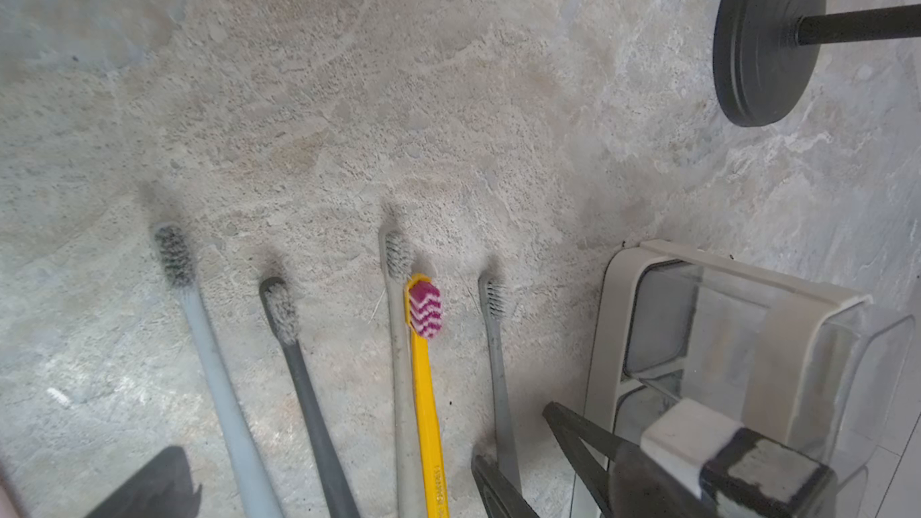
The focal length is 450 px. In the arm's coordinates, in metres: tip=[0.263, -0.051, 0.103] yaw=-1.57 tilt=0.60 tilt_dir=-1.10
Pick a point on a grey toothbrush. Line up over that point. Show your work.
Grey toothbrush: at (277, 300)
Going straight down, the gripper lands at: (293, 316)
Error right in the image: about -0.005 m
Error up in the image: about 0.007 m
Image right, in the arm's axes = (cos(yaw), sin(yaw)) = (cos(-1.57), sin(-1.57)) = (0.001, -1.000)
Image up, in the arm's axes = (-sin(yaw), cos(yaw)) = (1.000, 0.001)
Move = error right * image right + error up * image up = -0.005 * (0.001, -1.000) + 0.007 * (1.000, 0.001) = (0.007, 0.005) m
Target = tip + move = (0.263, -0.051) + (0.007, 0.005) = (0.270, -0.046) m
Distance to move = sqrt(0.007^2 + 0.005^2) = 0.009 m
Lined up before the move (within 0.02 m)? 0.009 < 0.02, so yes
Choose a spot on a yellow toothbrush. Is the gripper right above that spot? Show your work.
Yellow toothbrush: at (420, 292)
Going straight down, the gripper lands at: (293, 316)
Error right in the image: about 0.053 m
Error up in the image: about -0.003 m
Image right, in the arm's axes = (cos(yaw), sin(yaw)) = (cos(-1.57), sin(-1.57)) = (0.001, -1.000)
Image up, in the arm's axes = (-sin(yaw), cos(yaw)) = (1.000, 0.001)
Move = error right * image right + error up * image up = 0.053 * (0.001, -1.000) + (-0.003) * (1.000, 0.001) = (-0.003, -0.053) m
Target = tip + move = (0.263, -0.051) + (-0.003, -0.053) = (0.260, -0.104) m
Distance to move = sqrt((-0.003)^2 + (-0.053)^2) = 0.053 m
Lined up (within 0.02 m)? 0.053 >= 0.02, so no
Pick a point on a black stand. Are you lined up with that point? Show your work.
Black stand: at (773, 29)
Going straight down, the gripper lands at: (293, 316)
Error right in the image: about 0.305 m
Error up in the image: about 0.110 m
Image right, in the arm's axes = (cos(yaw), sin(yaw)) = (cos(-1.57), sin(-1.57)) = (0.001, -1.000)
Image up, in the arm's axes = (-sin(yaw), cos(yaw)) = (1.000, 0.001)
Move = error right * image right + error up * image up = 0.305 * (0.001, -1.000) + 0.110 * (1.000, 0.001) = (0.110, -0.305) m
Target = tip + move = (0.263, -0.051) + (0.110, -0.305) = (0.373, -0.356) m
Distance to move = sqrt(0.110^2 + (-0.305)^2) = 0.324 m
Lined up (within 0.02 m)? 0.324 >= 0.02, so no
